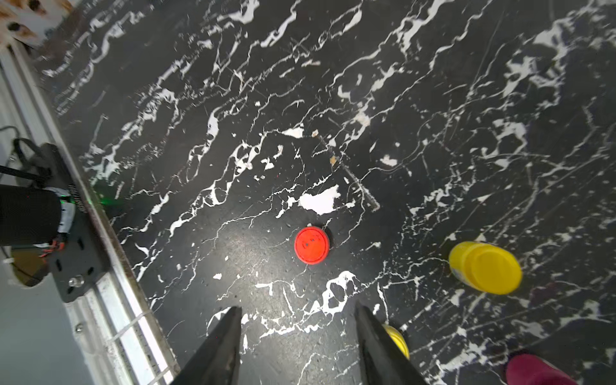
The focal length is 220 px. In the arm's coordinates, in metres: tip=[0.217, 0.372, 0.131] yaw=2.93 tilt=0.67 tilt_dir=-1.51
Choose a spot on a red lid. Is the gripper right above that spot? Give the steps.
Red lid: at (311, 245)
Where the gripper would land: (325, 273)
Offset right in the picture ≈ -0.012 m
Offset up in the picture ≈ 0.025 m
Picture right, in the arm's axes = (cos(yaw), sin(yaw)) = (cos(2.93), sin(2.93)) = (-0.978, 0.210)
Picture up, in the arm's axes = (-sin(yaw), cos(yaw)) = (-0.210, -0.978)
Move = offset right · picture right + offset up · picture up = -0.012 · (-0.978, 0.210) + 0.025 · (-0.210, -0.978) = (0.006, -0.027) m
New position = tip + move = (0.217, 0.372) + (0.006, -0.027) = (0.223, 0.345) m
Length of the move = √(0.006² + (-0.027)²) = 0.028 m
Lined up (within 0.02 m)? 0.028 ≥ 0.02, so no
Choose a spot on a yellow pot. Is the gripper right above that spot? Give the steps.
Yellow pot: at (483, 266)
Where the gripper would land: (325, 273)
Offset right in the picture ≈ 0.116 m
Offset up in the picture ≈ 0.015 m
Picture right, in the arm's axes = (cos(yaw), sin(yaw)) = (cos(2.93), sin(2.93)) = (-0.978, 0.210)
Picture up, in the arm's axes = (-sin(yaw), cos(yaw)) = (-0.210, -0.978)
Move = offset right · picture right + offset up · picture up = 0.116 · (-0.978, 0.210) + 0.015 · (-0.210, -0.978) = (-0.117, 0.010) m
New position = tip + move = (0.217, 0.372) + (-0.117, 0.010) = (0.100, 0.382) m
Length of the move = √((-0.117)² + 0.010²) = 0.117 m
Lined up (within 0.02 m)? 0.117 ≥ 0.02, so no
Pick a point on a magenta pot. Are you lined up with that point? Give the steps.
Magenta pot: at (533, 370)
Where the gripper would land: (325, 273)
Offset right in the picture ≈ 0.150 m
Offset up in the picture ≈ -0.054 m
Picture right, in the arm's axes = (cos(yaw), sin(yaw)) = (cos(2.93), sin(2.93)) = (-0.978, 0.210)
Picture up, in the arm's axes = (-sin(yaw), cos(yaw)) = (-0.210, -0.978)
Move = offset right · picture right + offset up · picture up = 0.150 · (-0.978, 0.210) + (-0.054) · (-0.210, -0.978) = (-0.135, 0.084) m
New position = tip + move = (0.217, 0.372) + (-0.135, 0.084) = (0.082, 0.456) m
Length of the move = √((-0.135)² + 0.084²) = 0.159 m
Lined up (within 0.02 m)? 0.159 ≥ 0.02, so no
